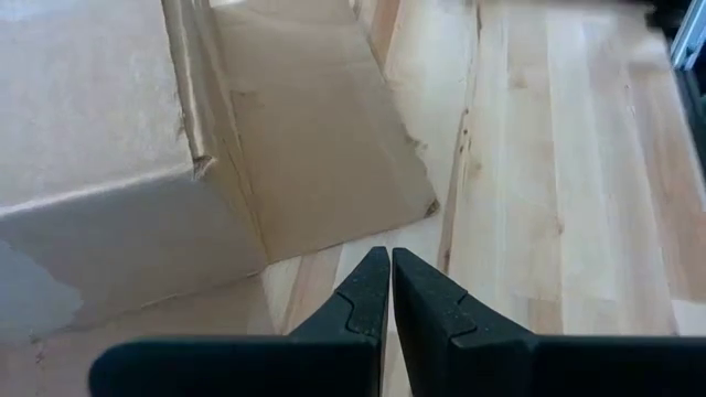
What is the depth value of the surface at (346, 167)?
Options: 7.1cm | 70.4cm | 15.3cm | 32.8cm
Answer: 32.8cm
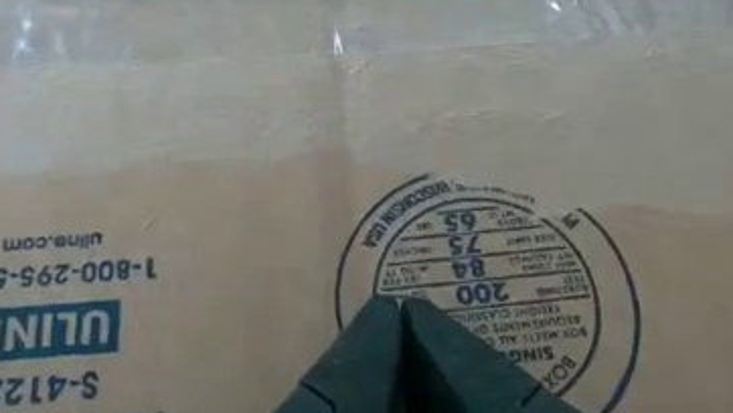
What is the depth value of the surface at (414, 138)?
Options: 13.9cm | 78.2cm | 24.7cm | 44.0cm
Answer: 13.9cm
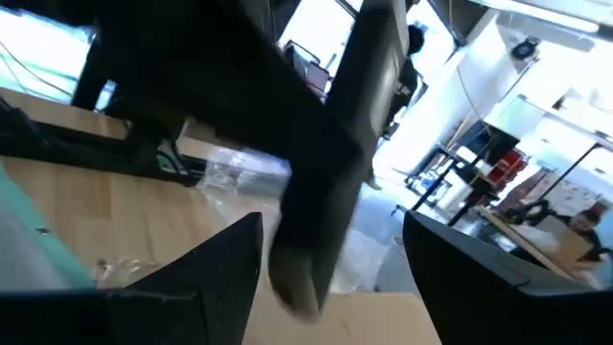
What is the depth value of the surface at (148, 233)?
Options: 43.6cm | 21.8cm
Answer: 43.6cm
